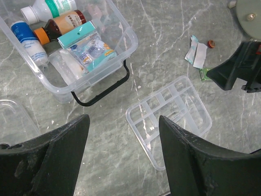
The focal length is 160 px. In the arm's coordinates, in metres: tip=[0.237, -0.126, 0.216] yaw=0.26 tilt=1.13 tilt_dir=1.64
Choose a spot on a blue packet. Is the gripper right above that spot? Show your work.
Blue packet: pixel (87, 47)
Spot straight below the gripper: (95, 127)
Gap right in the picture ≈ -0.032 m
Gap up in the picture ≈ 0.155 m
Picture right, in the arm's axes = (cos(yaw), sin(yaw)) = (cos(0.26), sin(0.26)) = (0.966, 0.257)
Picture up, in the arm's axes = (-sin(yaw), cos(yaw)) = (-0.257, 0.966)
Move = gap right · picture right + gap up · picture up = -0.032 · (0.966, 0.257) + 0.155 · (-0.257, 0.966) = (-0.071, 0.142) m
New position = tip + move = (0.237, -0.126) + (-0.071, 0.142) = (0.166, 0.016) m
Distance to move = √((-0.071)² + 0.142²) = 0.159 m
Lined up (within 0.02 m)? 0.159 ≥ 0.02, so no
